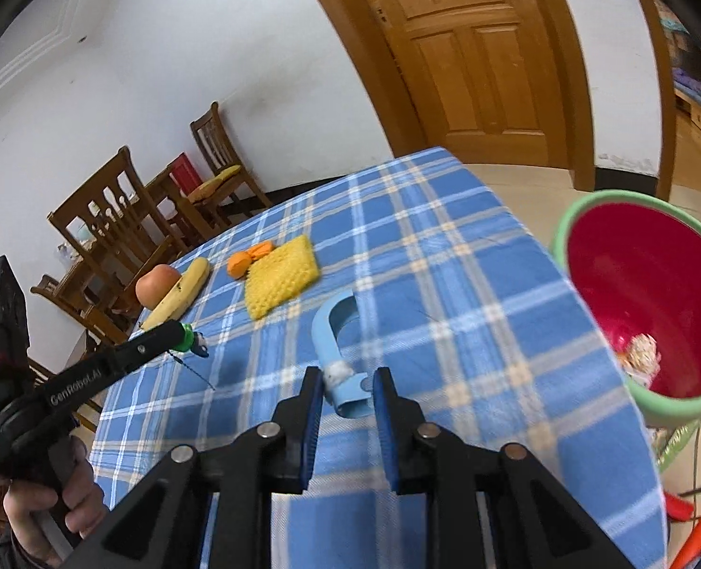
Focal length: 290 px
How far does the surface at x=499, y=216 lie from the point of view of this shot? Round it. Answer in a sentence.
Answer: It's roughly 23 cm from the lens.
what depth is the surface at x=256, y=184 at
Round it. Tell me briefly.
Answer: Maybe 178 cm.
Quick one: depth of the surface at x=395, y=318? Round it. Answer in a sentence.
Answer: The depth is 20 cm.
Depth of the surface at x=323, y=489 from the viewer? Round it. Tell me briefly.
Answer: Roughly 13 cm.
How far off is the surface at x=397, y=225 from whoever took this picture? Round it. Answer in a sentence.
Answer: It's about 28 cm away.
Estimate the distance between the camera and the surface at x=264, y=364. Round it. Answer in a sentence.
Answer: It's roughly 22 cm from the lens.
